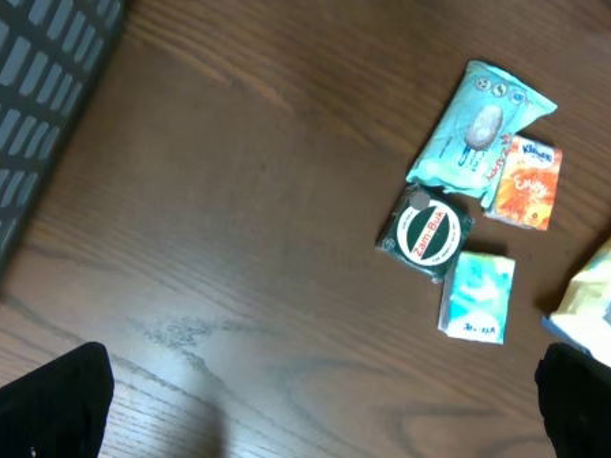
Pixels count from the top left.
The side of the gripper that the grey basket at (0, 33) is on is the left.
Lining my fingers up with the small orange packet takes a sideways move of 174 mm right.
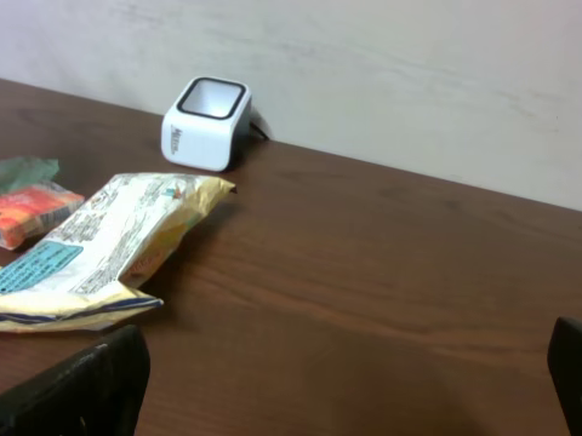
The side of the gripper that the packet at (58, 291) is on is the left.
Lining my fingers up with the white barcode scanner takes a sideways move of 170 mm left.
